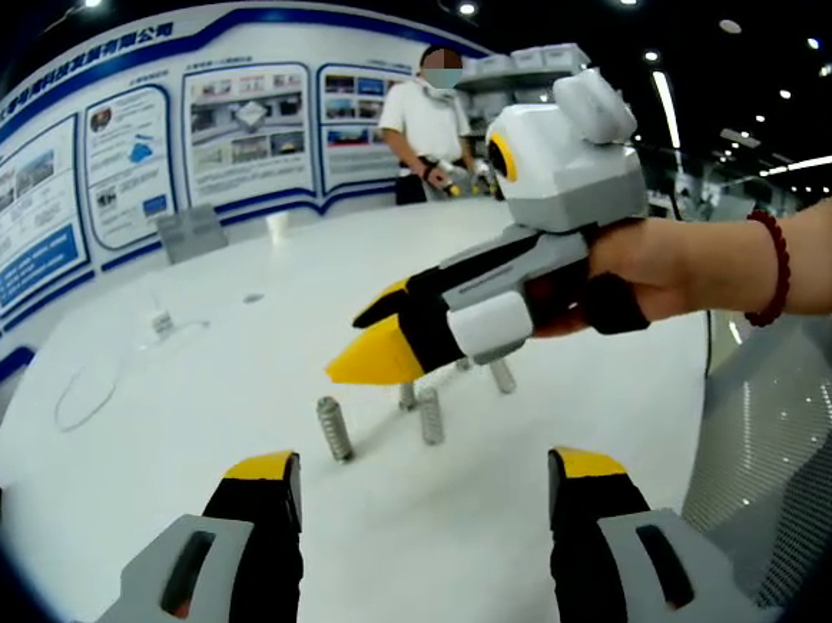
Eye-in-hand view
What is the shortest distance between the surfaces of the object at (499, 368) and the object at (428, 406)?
5.8cm
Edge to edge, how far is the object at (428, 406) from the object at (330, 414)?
5.3cm
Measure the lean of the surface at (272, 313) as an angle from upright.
90 degrees
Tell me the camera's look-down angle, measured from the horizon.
27 degrees
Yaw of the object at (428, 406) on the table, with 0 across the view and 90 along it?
84 degrees
